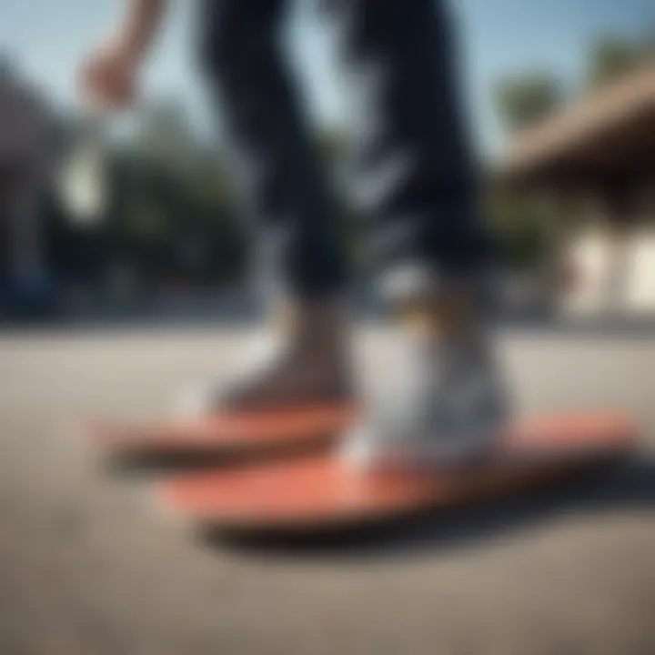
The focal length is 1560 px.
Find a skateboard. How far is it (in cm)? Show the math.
Location: (389, 490)
Endpoints: (164, 505), (633, 443)
Size in pixels = sqrt((633 - 164)^2 + (505 - 443)^2) = 473 px
Physical size: about 66.6 cm
Distance from the camera = focal length * physical size / size in pixels = 1560 * 66.6 / 473 = 219.7 cm
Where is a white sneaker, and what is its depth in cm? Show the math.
Location: (287, 368)
Endpoints: (183, 414), (345, 337)
Size in pixels = sqrt((345 - 183)^2 + (414 - 337)^2) = 179 px
Physical size: about 28.4 cm
Distance from the camera = focal length * physical size / size in pixels = 1560 * 28.4 / 179 = 247.5 cm
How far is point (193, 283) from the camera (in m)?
1.94
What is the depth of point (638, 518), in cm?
207.1
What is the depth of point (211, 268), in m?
1.97
